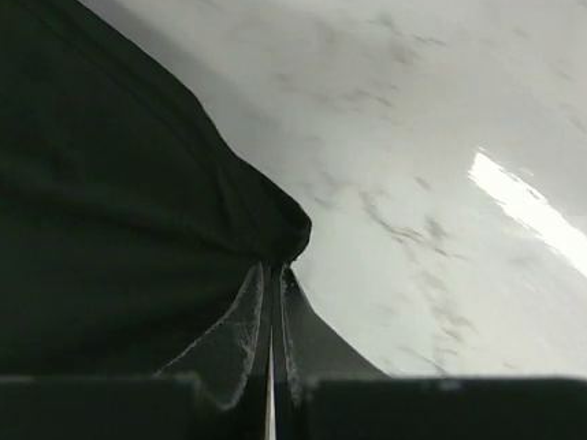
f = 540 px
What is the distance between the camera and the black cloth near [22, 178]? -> 25.7 cm.
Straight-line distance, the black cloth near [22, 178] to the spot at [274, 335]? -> 20.9 cm.
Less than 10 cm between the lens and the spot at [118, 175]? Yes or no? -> No.
